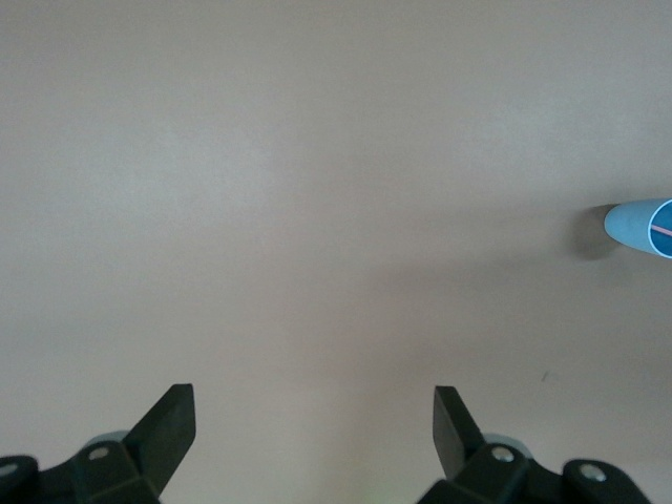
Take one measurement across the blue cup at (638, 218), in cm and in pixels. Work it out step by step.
Real span ≈ 6.7 cm
Opposite edges: (638, 201), (638, 249)
Span in the image = 249 − 201 = 48 px
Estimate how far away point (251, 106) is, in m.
0.57
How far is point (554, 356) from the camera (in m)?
0.64
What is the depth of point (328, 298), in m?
0.62
